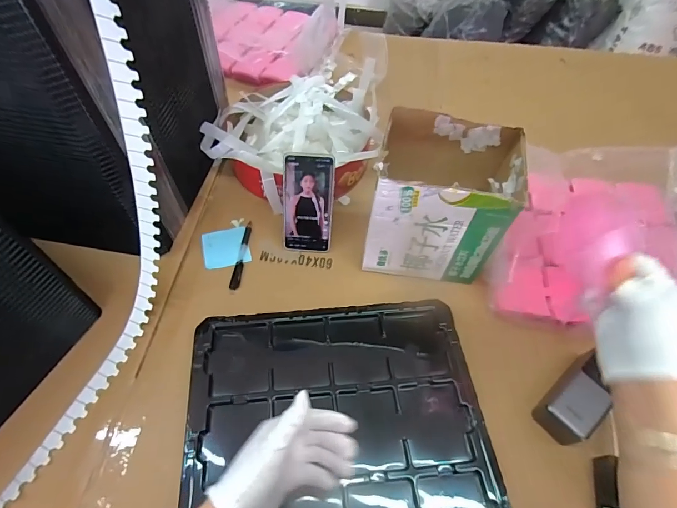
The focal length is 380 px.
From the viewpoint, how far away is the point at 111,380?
0.512 metres

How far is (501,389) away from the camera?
53.5 centimetres

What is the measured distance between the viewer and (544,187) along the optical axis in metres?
0.678

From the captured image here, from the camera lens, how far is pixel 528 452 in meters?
0.500

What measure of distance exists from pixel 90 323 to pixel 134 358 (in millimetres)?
92

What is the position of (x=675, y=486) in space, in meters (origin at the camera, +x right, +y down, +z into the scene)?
(0.256, 0.176, 0.300)

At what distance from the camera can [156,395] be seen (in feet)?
1.651

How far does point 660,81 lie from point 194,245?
110.9cm

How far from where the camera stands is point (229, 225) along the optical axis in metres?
0.683

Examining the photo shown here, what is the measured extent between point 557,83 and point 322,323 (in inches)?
37.92

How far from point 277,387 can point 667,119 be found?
109.8cm

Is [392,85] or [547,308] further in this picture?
[392,85]

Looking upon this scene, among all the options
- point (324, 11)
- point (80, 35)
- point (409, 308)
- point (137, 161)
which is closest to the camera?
point (80, 35)

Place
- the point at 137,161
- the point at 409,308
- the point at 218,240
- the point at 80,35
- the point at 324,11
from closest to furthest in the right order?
1. the point at 80,35
2. the point at 137,161
3. the point at 409,308
4. the point at 218,240
5. the point at 324,11

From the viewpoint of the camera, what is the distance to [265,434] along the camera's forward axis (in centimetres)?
34.6

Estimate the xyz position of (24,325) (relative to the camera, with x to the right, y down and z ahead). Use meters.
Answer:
(-0.390, 0.088, 0.459)

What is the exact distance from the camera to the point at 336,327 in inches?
21.73

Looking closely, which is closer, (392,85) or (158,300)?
(158,300)

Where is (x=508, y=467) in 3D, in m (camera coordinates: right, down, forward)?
(0.220, 0.276, 0.502)

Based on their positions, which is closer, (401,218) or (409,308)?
(401,218)

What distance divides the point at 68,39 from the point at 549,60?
1.093 m

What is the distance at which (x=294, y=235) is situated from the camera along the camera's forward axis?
0.627 metres

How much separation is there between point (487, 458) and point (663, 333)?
24.8 centimetres
